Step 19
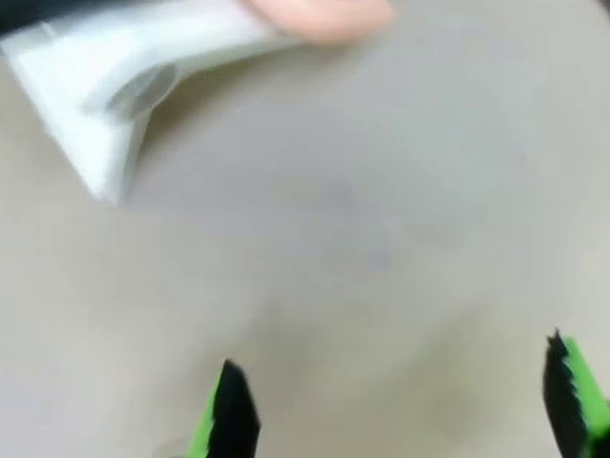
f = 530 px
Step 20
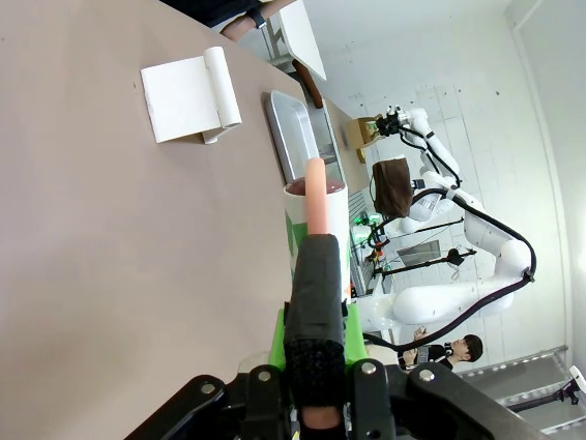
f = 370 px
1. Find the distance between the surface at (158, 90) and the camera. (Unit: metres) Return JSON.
{"value_m": 0.444}
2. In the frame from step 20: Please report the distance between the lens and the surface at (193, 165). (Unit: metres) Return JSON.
{"value_m": 0.516}
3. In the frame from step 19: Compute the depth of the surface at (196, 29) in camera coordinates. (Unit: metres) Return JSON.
{"value_m": 0.128}
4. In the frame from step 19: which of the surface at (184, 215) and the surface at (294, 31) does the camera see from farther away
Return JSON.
{"value": "surface at (184, 215)"}
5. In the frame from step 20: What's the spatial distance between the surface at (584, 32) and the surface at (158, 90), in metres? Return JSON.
{"value_m": 3.143}
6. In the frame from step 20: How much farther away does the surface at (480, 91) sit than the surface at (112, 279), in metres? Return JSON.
{"value_m": 3.323}
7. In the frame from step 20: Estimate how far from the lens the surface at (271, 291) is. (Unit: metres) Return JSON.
{"value_m": 0.661}
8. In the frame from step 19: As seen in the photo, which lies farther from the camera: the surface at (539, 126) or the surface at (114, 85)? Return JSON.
{"value": "surface at (539, 126)"}
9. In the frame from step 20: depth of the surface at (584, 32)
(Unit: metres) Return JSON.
{"value_m": 1.993}
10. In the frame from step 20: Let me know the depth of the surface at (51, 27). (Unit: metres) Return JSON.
{"value_m": 0.294}
